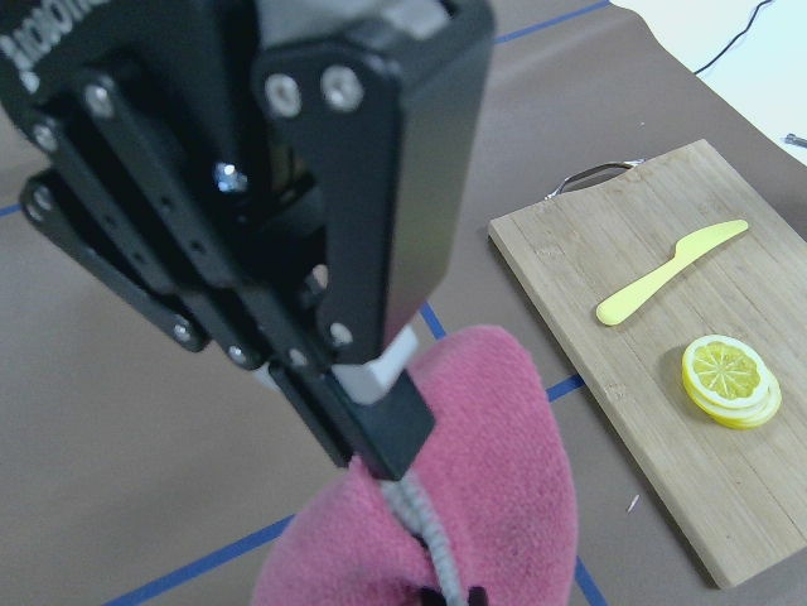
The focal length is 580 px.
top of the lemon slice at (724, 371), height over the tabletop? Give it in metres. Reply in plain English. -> Its top is 0.035 metres up.
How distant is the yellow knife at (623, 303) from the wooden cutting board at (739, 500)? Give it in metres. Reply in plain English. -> ~0.163 metres
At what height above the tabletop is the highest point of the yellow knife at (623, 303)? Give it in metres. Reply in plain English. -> Its top is 0.022 metres up.
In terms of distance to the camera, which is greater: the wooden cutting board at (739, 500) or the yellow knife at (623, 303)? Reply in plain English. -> The yellow knife is more distant.
